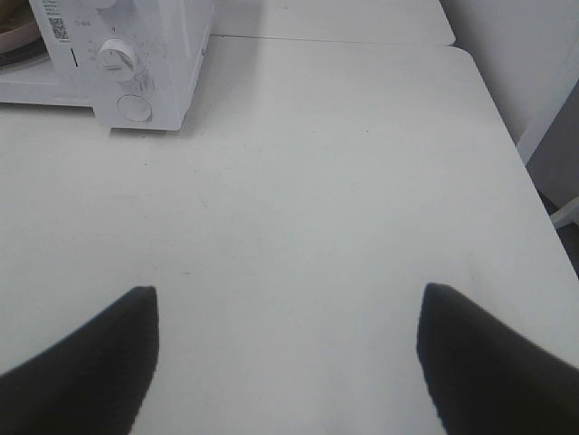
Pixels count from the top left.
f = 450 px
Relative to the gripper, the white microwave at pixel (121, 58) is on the left.
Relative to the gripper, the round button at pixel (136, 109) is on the left.
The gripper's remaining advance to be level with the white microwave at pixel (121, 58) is 35.5 cm.
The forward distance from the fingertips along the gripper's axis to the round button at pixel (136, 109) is 40.4 cm.
